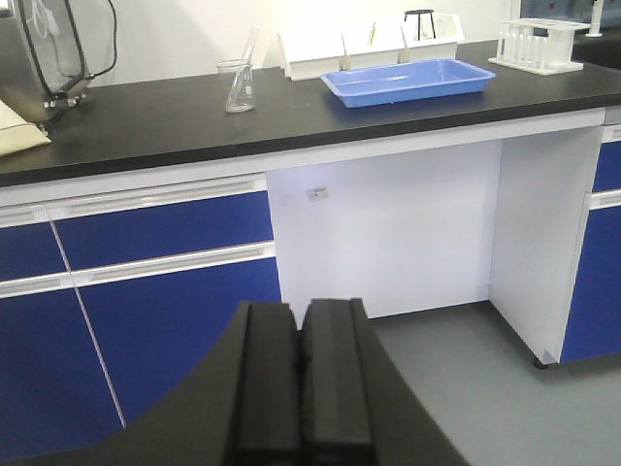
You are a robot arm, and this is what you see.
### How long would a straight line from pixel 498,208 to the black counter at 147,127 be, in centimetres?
About 98.0 centimetres.

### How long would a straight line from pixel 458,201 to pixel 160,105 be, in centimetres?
About 84.6 centimetres.

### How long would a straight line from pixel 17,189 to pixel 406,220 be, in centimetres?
About 96.1 centimetres.

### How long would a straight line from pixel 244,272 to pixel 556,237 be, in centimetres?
About 73.7 centimetres.

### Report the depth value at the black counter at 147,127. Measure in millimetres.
About 976 millimetres.

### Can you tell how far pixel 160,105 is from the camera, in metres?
About 1.147 metres.

